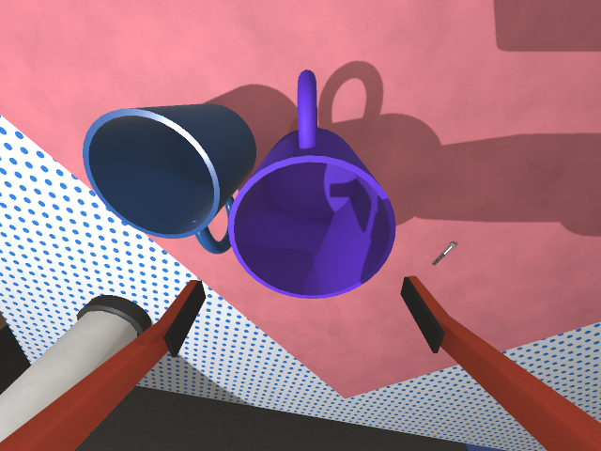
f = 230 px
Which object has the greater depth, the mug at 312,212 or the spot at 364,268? The mug at 312,212.
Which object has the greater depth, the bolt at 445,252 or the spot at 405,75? The bolt at 445,252.
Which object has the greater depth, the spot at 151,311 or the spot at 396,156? The spot at 151,311.
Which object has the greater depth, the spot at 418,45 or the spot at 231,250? The spot at 231,250.
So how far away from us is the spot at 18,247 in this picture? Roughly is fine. 283 mm.
